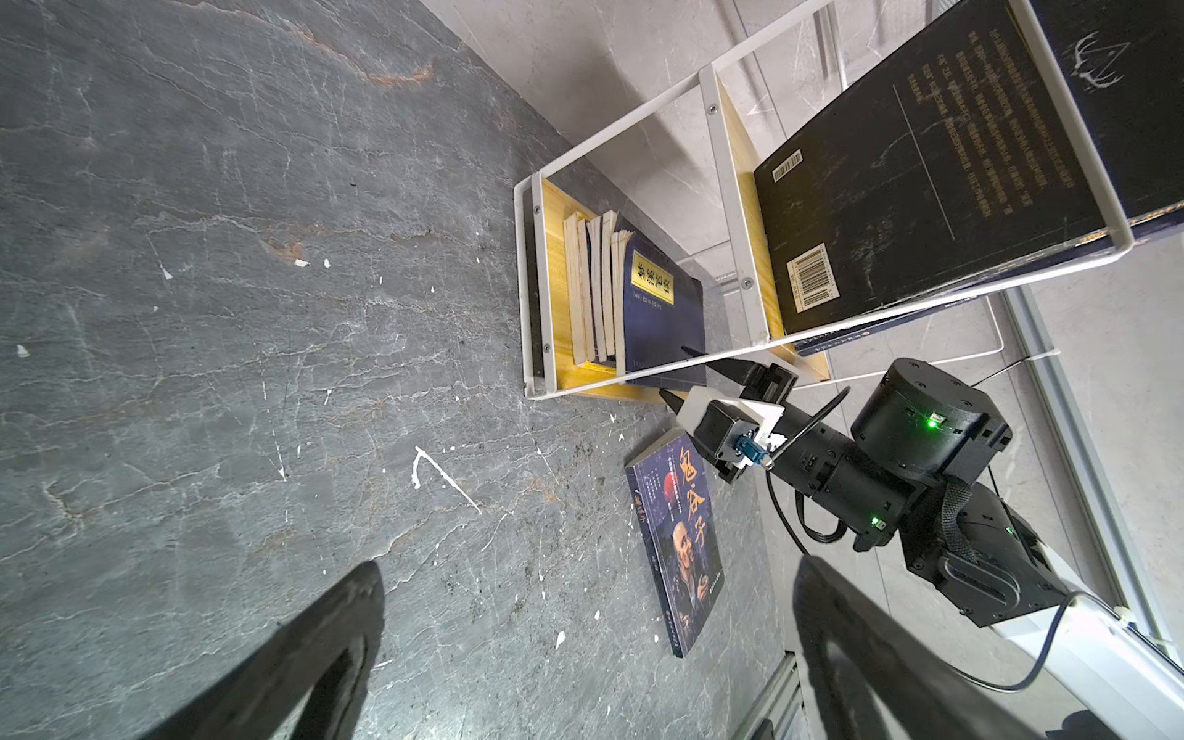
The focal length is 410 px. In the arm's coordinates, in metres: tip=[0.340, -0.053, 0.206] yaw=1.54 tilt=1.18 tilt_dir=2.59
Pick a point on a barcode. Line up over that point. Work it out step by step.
Barcode: pixel (811, 279)
Where the gripper would land: (278, 584)
Gap right in the picture ~ 0.204 m
Gap up in the picture ~ 0.176 m
Picture right, in the arm's axes = (cos(yaw), sin(yaw)) = (cos(1.54), sin(1.54)) = (0.031, 1.000)
Picture up, in the arm's axes = (-sin(yaw), cos(yaw)) = (-1.000, 0.031)
Move = gap right * picture right + gap up * picture up = 0.204 * (0.031, 1.000) + 0.176 * (-1.000, 0.031) = (-0.170, 0.209) m
New position = tip + move = (0.340, -0.053) + (-0.170, 0.209) = (0.170, 0.156) m
Distance to move = sqrt((-0.170)**2 + 0.209**2) = 0.269 m
Lined up already (within 0.02 m)? 0.269 >= 0.02, so no
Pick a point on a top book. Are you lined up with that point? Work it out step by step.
Top book: pixel (922, 193)
Where the gripper would land: (278, 584)
Gap right in the picture ~ 0.181 m
Gap up in the picture ~ 0.189 m
Picture right, in the arm's axes = (cos(yaw), sin(yaw)) = (cos(1.54), sin(1.54)) = (0.031, 1.000)
Picture up, in the arm's axes = (-sin(yaw), cos(yaw)) = (-1.000, 0.031)
Move = gap right * picture right + gap up * picture up = 0.181 * (0.031, 1.000) + 0.189 * (-1.000, 0.031) = (-0.183, 0.187) m
New position = tip + move = (0.340, -0.053) + (-0.183, 0.187) = (0.157, 0.134) m
Distance to move = sqrt((-0.183)**2 + 0.187**2) = 0.262 m
Lined up (within 0.02 m)? 0.262 >= 0.02, so no
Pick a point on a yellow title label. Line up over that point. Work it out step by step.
Yellow title label: pixel (651, 279)
Where the gripper would land: (278, 584)
Gap right in the picture ~ 0.224 m
Gap up in the picture ~ 0.252 m
Picture right, in the arm's axes = (cos(yaw), sin(yaw)) = (cos(1.54), sin(1.54)) = (0.031, 1.000)
Picture up, in the arm's axes = (-sin(yaw), cos(yaw)) = (-1.000, 0.031)
Move = gap right * picture right + gap up * picture up = 0.224 * (0.031, 1.000) + 0.252 * (-1.000, 0.031) = (-0.245, 0.232) m
New position = tip + move = (0.340, -0.053) + (-0.245, 0.232) = (0.095, 0.179) m
Distance to move = sqrt((-0.245)**2 + 0.232**2) = 0.337 m
Lined up already (within 0.02 m)? 0.337 >= 0.02, so no
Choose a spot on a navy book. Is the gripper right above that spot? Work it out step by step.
Navy book: pixel (668, 471)
Where the gripper would land: (278, 584)
Gap right in the picture ~ 0.385 m
Gap up in the picture ~ 0.110 m
Picture right, in the arm's axes = (cos(yaw), sin(yaw)) = (cos(1.54), sin(1.54)) = (0.031, 1.000)
Picture up, in the arm's axes = (-sin(yaw), cos(yaw)) = (-1.000, 0.031)
Move = gap right * picture right + gap up * picture up = 0.385 * (0.031, 1.000) + 0.110 * (-1.000, 0.031) = (-0.098, 0.388) m
New position = tip + move = (0.340, -0.053) + (-0.098, 0.388) = (0.242, 0.335) m
Distance to move = sqrt((-0.098)**2 + 0.388**2) = 0.400 m
Lined up (within 0.02 m)? 0.400 >= 0.02, so no
